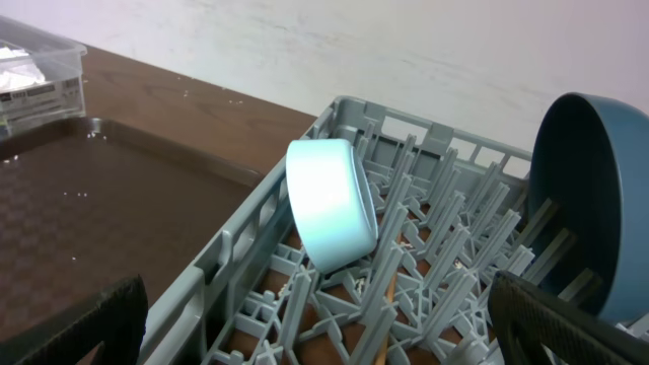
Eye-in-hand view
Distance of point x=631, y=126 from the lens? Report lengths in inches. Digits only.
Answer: 8.9
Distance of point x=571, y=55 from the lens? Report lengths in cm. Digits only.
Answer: 48.2
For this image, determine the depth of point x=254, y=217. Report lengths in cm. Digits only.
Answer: 23.1
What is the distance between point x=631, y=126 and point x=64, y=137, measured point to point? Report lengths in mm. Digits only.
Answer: 563
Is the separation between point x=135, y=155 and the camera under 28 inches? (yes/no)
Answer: Yes.
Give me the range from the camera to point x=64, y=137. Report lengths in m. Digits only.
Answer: 0.405
